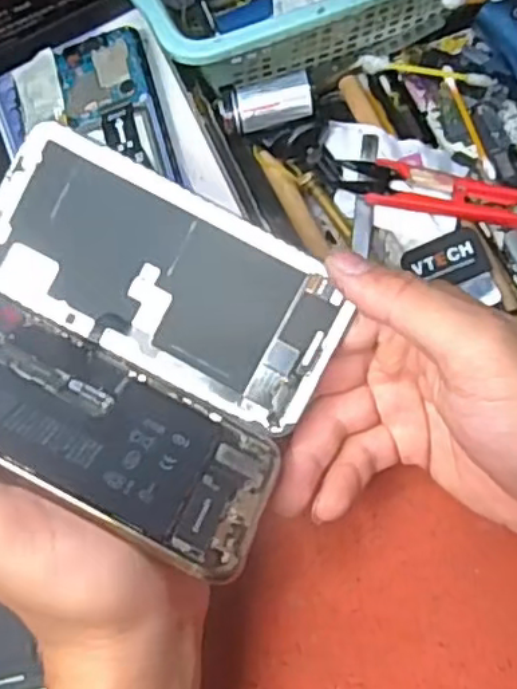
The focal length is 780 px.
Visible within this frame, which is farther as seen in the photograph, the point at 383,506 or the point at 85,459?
the point at 383,506

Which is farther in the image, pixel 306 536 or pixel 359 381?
pixel 306 536

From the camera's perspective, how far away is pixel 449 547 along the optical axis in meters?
0.35

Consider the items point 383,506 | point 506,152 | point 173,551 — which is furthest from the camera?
point 506,152

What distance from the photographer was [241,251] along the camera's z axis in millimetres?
293

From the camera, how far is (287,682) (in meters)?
0.34

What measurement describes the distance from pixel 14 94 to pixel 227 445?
232 mm

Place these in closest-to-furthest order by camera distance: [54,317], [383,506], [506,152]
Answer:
[54,317], [383,506], [506,152]

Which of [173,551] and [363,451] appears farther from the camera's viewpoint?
[363,451]

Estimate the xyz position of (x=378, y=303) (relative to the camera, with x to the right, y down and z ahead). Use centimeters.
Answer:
(4.2, -1.5, 27.0)

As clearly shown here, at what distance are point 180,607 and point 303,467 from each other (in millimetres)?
70

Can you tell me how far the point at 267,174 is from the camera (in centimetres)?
40.6

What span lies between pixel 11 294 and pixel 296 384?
11.4 cm

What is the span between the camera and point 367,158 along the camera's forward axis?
15.67 inches

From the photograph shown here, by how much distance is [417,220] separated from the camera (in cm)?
38.9

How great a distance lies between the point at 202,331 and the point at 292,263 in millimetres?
43

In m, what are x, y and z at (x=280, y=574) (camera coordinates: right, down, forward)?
(0.010, 0.100, 0.353)

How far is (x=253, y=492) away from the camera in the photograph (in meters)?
0.28

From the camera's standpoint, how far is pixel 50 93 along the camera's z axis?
1.277 ft

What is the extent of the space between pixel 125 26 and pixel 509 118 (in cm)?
21.2

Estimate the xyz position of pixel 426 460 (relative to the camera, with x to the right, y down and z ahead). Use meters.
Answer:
(0.070, 0.047, 0.326)

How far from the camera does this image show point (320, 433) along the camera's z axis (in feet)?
1.03

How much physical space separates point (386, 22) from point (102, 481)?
0.947 ft
